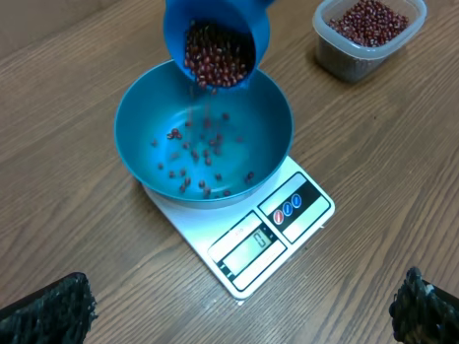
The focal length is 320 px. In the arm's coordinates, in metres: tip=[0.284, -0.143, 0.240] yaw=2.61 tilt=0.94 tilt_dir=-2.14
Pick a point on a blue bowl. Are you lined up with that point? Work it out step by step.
Blue bowl: pixel (244, 114)
Where the gripper would land if lowered straight down: (235, 330)
Error right in the image ≈ 0.005 m
Error up in the image ≈ 0.224 m
Image right, in the arm's axes = (cos(yaw), sin(yaw)) = (cos(2.61), sin(2.61)) = (-0.862, 0.507)
Image up, in the arm's axes = (-sin(yaw), cos(yaw)) = (-0.507, -0.862)
Move = error right × image right + error up × image up = 0.005 × (-0.862, 0.507) + 0.224 × (-0.507, -0.862) = (-0.118, -0.191) m
New position = tip + move = (0.284, -0.143) + (-0.118, -0.191) = (0.166, -0.334) m
Distance to move = √((-0.118)² + (-0.191)²) = 0.225 m
Lined up (within 0.02 m)? 0.225 ≥ 0.02, so no
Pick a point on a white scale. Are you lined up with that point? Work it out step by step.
White scale: pixel (244, 236)
Where the gripper would land if lowered straight down: (235, 330)
Error right in the image ≈ 0.008 m
Error up in the image ≈ 0.089 m
Image right, in the arm's axes = (cos(yaw), sin(yaw)) = (cos(2.61), sin(2.61)) = (-0.862, 0.507)
Image up, in the arm's axes = (-sin(yaw), cos(yaw)) = (-0.507, -0.862)
Move = error right × image right + error up × image up = 0.008 × (-0.862, 0.507) + 0.089 × (-0.507, -0.862) = (-0.052, -0.073) m
New position = tip + move = (0.284, -0.143) + (-0.052, -0.073) = (0.232, -0.216) m
Distance to move = √((-0.052)² + (-0.073)²) = 0.090 m
Lined up (within 0.02 m)? 0.090 ≥ 0.02, so no
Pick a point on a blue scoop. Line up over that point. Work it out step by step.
Blue scoop: pixel (240, 15)
Where the gripper would land if lowered straight down: (235, 330)
Error right in the image ≈ -0.004 m
Error up in the image ≈ 0.200 m
Image right, in the arm's axes = (cos(yaw), sin(yaw)) = (cos(2.61), sin(2.61)) = (-0.862, 0.507)
Image up, in the arm's axes = (-sin(yaw), cos(yaw)) = (-0.507, -0.862)
Move = error right × image right + error up × image up = -0.004 × (-0.862, 0.507) + 0.200 × (-0.507, -0.862) = (-0.098, -0.174) m
New position = tip + move = (0.284, -0.143) + (-0.098, -0.174) = (0.186, -0.317) m
Distance to move = √((-0.098)² + (-0.174)²) = 0.200 m
Lined up to begin with (within 0.02 m)? 0.200 ≥ 0.02, so no
